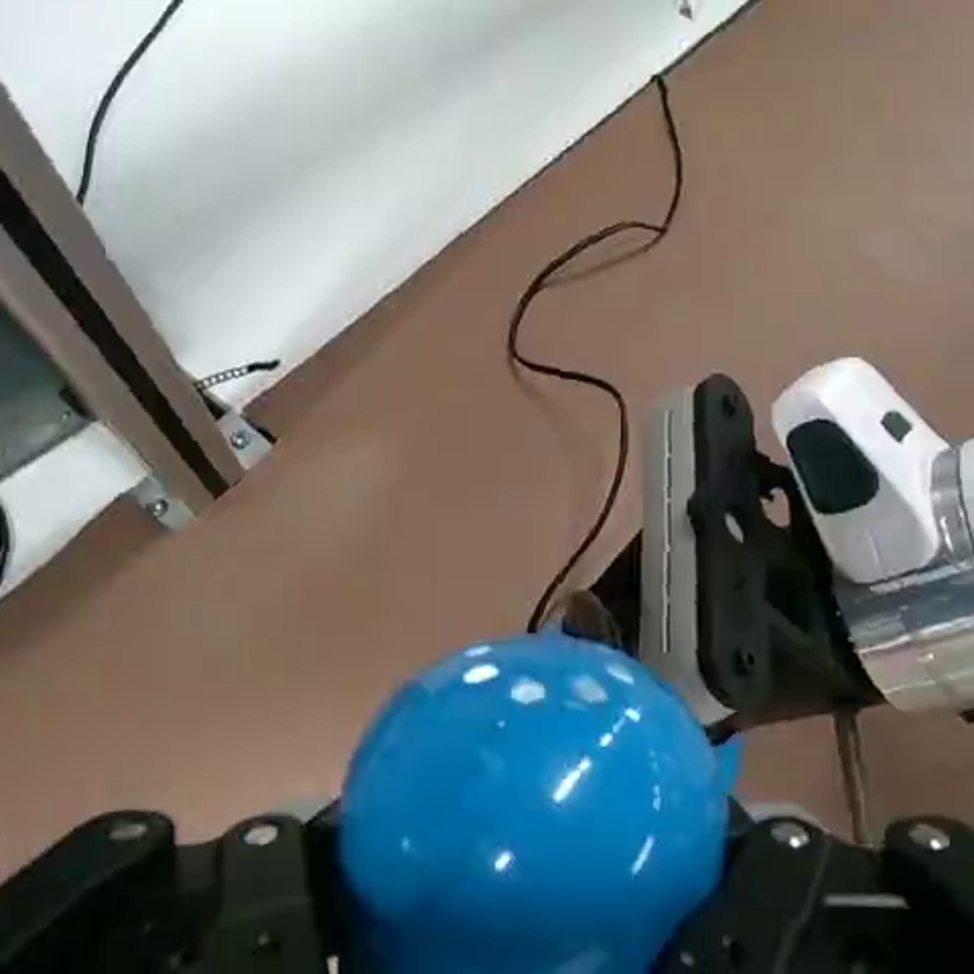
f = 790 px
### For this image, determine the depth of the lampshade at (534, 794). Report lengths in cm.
10.0

